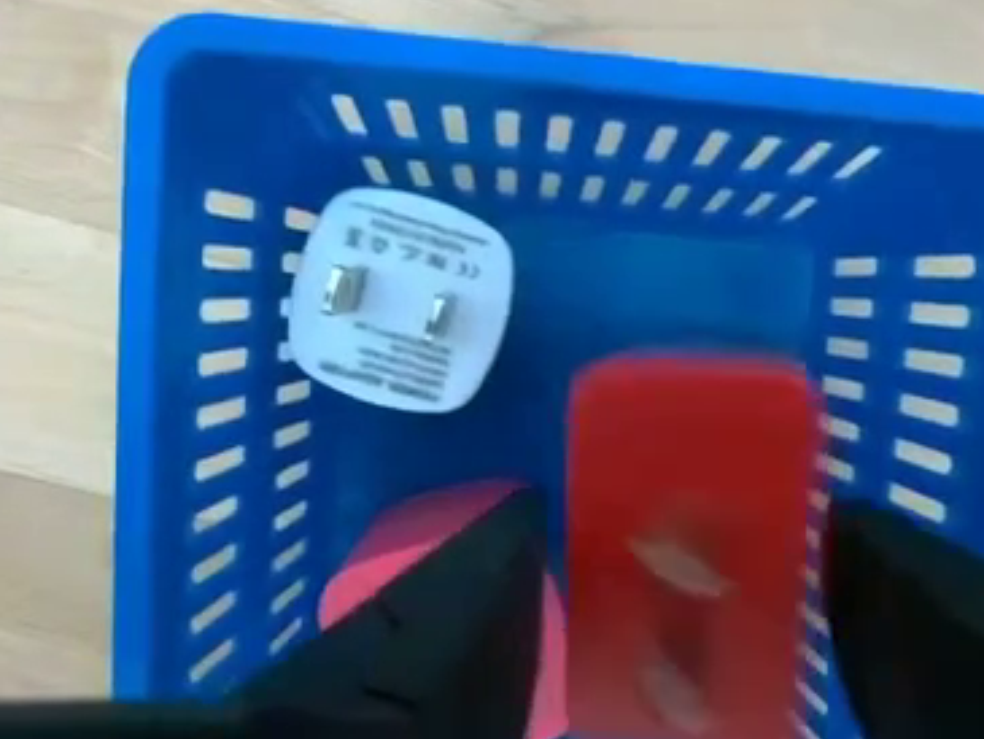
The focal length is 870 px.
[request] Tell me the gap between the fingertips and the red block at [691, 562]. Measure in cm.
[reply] 0.7 centimeters.
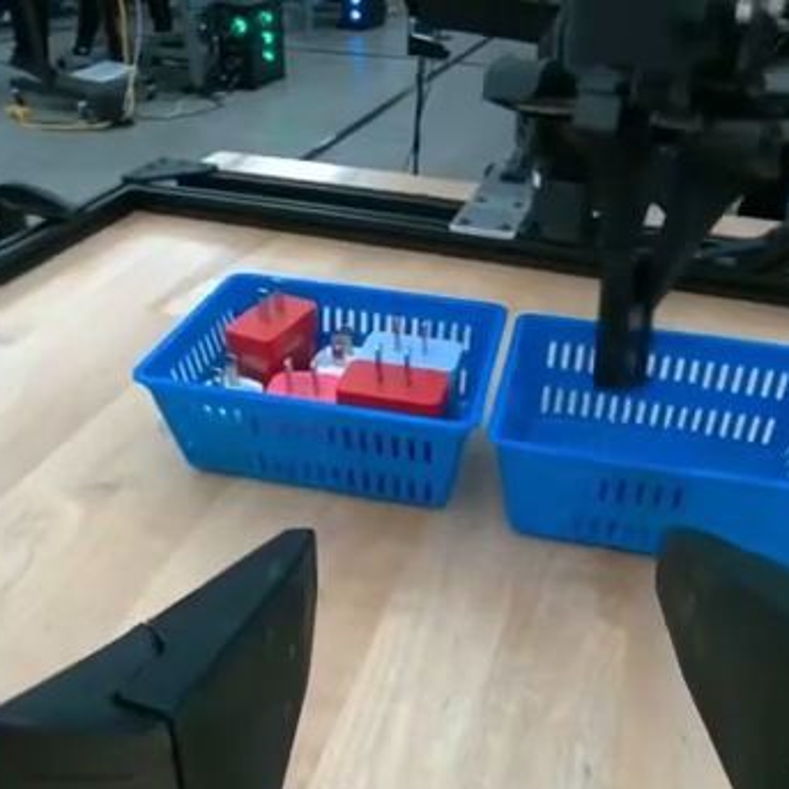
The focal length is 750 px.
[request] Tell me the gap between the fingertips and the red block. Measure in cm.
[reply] 26.3 centimeters.
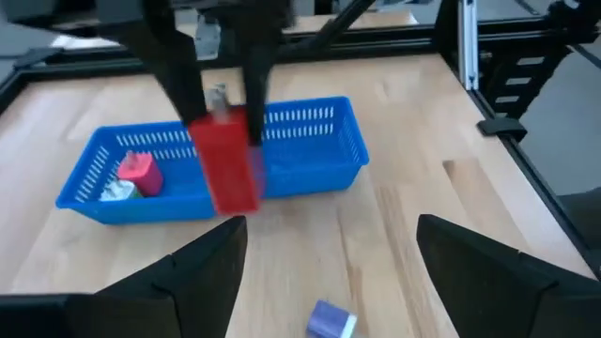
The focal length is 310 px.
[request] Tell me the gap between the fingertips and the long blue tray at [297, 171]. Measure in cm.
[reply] 19.4 centimeters.
